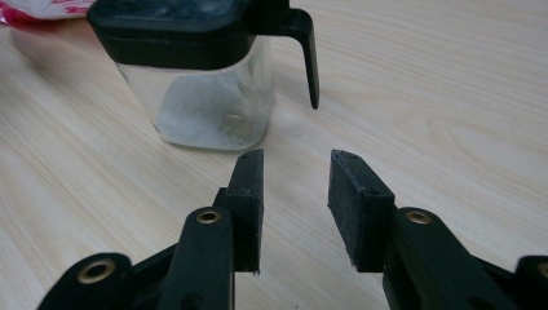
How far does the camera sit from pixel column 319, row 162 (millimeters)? 173 mm
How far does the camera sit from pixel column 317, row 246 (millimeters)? 143 mm
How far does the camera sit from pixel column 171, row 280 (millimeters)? 50 mm
